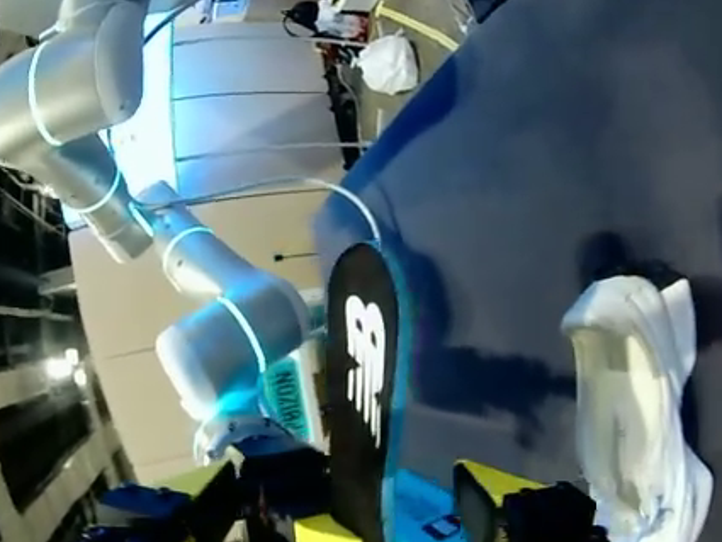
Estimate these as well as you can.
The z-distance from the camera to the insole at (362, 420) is 13.3 centimetres.
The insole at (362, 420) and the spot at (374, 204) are 56.9 centimetres apart.
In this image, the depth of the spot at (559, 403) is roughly 32.8 centimetres.
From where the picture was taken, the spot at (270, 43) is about 231.3 centimetres away.
